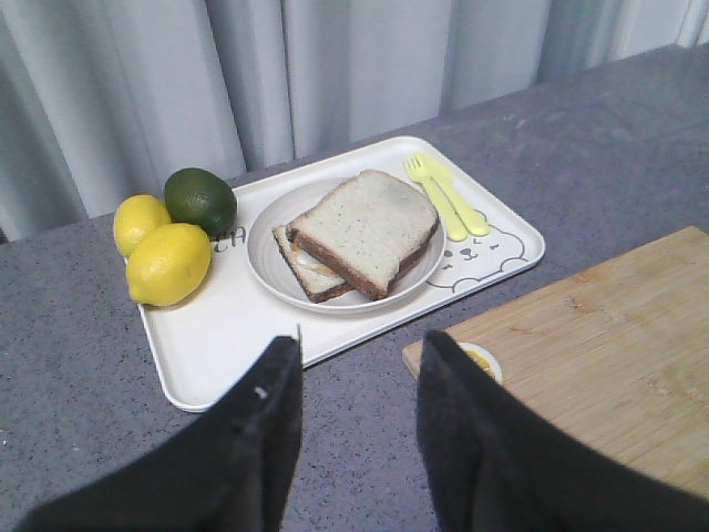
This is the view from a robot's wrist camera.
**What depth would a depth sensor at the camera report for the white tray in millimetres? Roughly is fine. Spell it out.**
Four hundred seventy-eight millimetres

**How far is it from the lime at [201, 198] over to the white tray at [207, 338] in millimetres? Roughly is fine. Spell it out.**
One hundred forty-three millimetres

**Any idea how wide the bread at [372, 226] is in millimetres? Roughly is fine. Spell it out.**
One hundred seven millimetres

